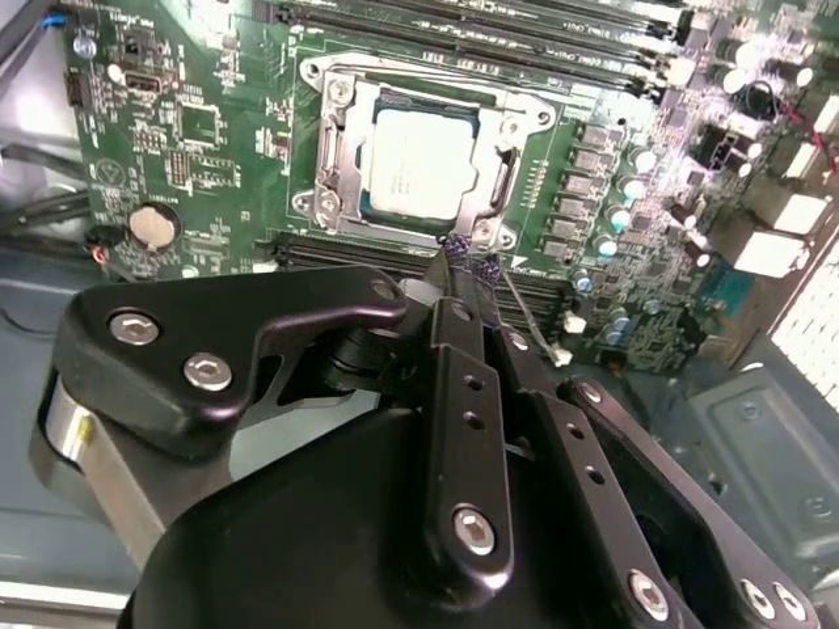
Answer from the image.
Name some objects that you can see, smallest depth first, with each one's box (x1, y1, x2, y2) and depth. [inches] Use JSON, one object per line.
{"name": "cylindrical capacitor", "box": [718, 39, 762, 69], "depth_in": 7.4}
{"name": "cylindrical capacitor", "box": [768, 60, 814, 88], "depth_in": 7.5}
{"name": "black RAM slot", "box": [275, 4, 633, 90], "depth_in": 7.5}
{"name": "cylindrical capacitor", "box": [709, 66, 749, 94], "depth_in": 7.6}
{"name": "cylindrical capacitor", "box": [733, 135, 763, 160], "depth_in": 8.0}
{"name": "cylindrical capacitor", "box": [725, 152, 752, 178], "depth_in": 8.3}
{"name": "cylindrical capacitor", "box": [629, 147, 657, 174], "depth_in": 8.3}
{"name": "green motherboard", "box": [64, 0, 839, 372], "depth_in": 8.5}
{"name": "cylindrical capacitor", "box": [617, 177, 646, 200], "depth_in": 8.6}
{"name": "cylindrical capacitor", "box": [606, 204, 631, 232], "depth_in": 8.8}
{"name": "cylindrical capacitor", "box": [669, 203, 697, 229], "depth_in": 8.9}
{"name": "cylindrical capacitor", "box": [684, 241, 711, 269], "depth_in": 9.1}
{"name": "cylindrical capacitor", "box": [594, 235, 617, 257], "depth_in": 9.2}
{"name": "black cable", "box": [0, 143, 85, 181], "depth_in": 9.4}
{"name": "cylindrical capacitor", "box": [572, 269, 594, 292], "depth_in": 9.6}
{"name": "black RAM slot", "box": [261, 233, 573, 338], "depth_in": 10.0}
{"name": "cylindrical capacitor", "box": [608, 308, 631, 332], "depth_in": 10.1}

